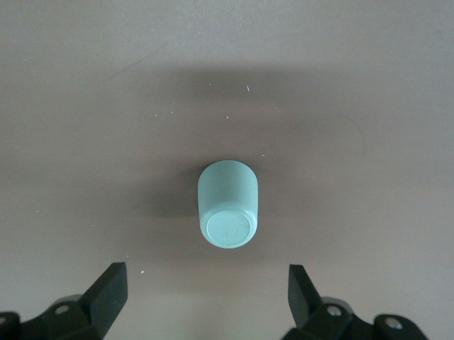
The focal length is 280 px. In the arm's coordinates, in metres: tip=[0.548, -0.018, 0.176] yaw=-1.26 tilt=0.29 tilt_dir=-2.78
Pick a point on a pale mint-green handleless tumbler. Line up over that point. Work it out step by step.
Pale mint-green handleless tumbler: pixel (227, 204)
Where the gripper would land: (215, 163)
Error right in the image ≈ 0.012 m
Error up in the image ≈ -0.012 m
Image right, in the arm's axes = (cos(yaw), sin(yaw)) = (cos(-1.26), sin(-1.26)) = (0.306, -0.952)
Image up, in the arm's axes = (-sin(yaw), cos(yaw)) = (0.952, 0.306)
Move = error right · image right + error up · image up = 0.012 · (0.306, -0.952) + (-0.012) · (0.952, 0.306) = (-0.008, -0.015) m
New position = tip + move = (0.548, -0.018) + (-0.008, -0.015) = (0.540, -0.033) m
Length of the move = √((-0.008)² + (-0.015)²) = 0.017 m
Lined up already (within 0.02 m)? 0.017 < 0.02, so yes
